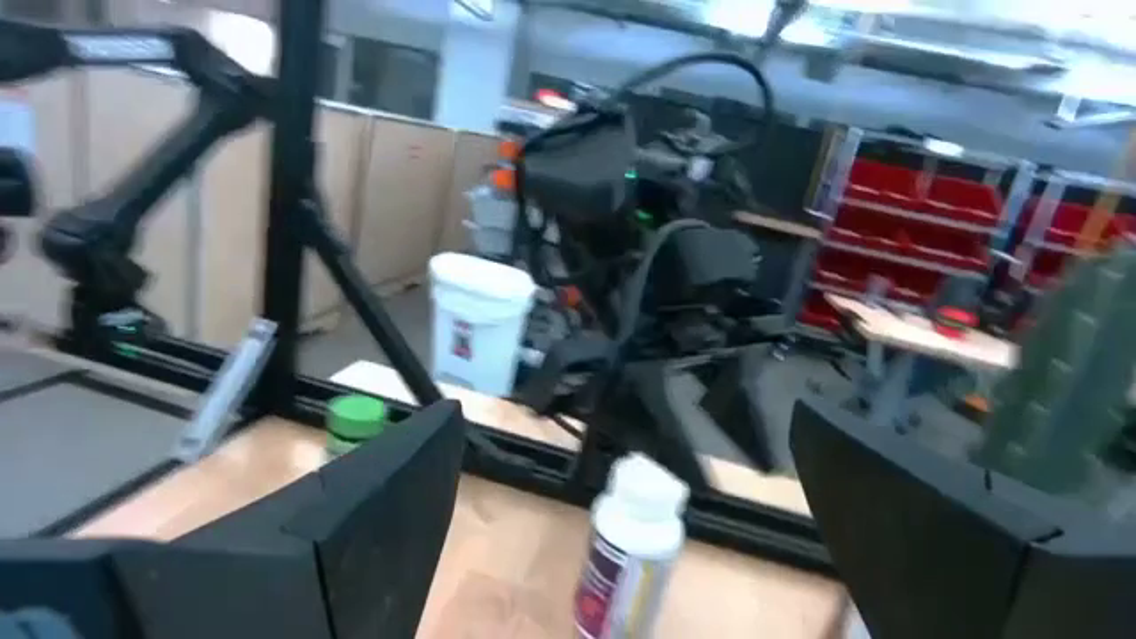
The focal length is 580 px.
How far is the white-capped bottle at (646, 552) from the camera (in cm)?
40.7
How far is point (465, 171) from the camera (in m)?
4.16
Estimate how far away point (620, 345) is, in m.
0.32
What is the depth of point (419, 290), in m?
3.98
